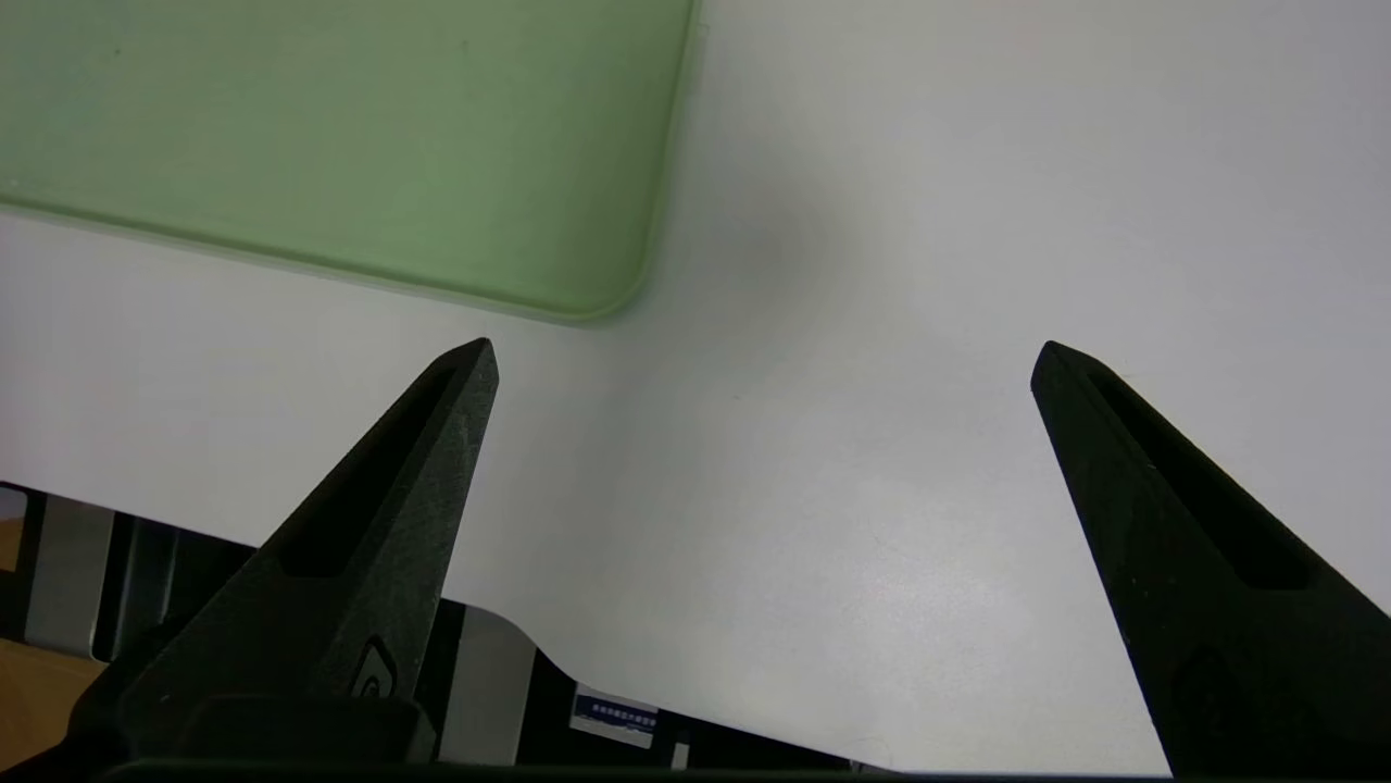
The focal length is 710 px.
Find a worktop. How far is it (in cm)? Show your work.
Position in the image: (825, 523)
Opposite edges: (695, 70), (695, 715)
Size in the image = 715 - 70 = 645 px
Physical size ≈ 29.3 cm
Depth = focal length * physical size / size in the image = 710 * 29.3 / 645 = 32.3 cm
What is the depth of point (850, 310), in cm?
30.9
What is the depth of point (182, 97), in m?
0.346
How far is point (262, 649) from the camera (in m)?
0.064
